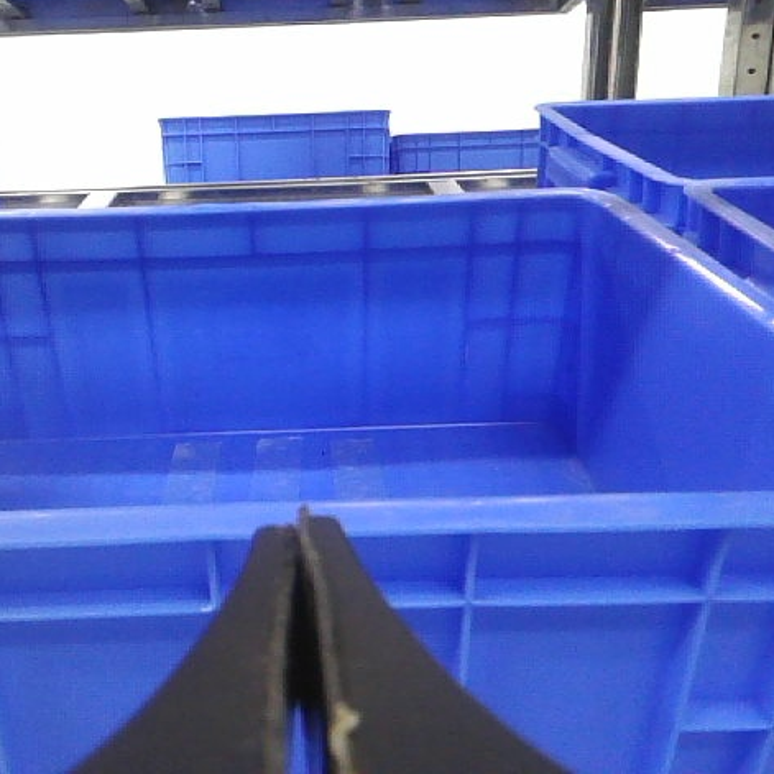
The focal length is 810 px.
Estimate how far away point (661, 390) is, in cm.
39.6
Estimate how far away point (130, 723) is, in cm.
6.9
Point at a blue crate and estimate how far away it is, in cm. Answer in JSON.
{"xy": [337, 142], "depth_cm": 152.7}
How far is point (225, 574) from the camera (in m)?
0.216
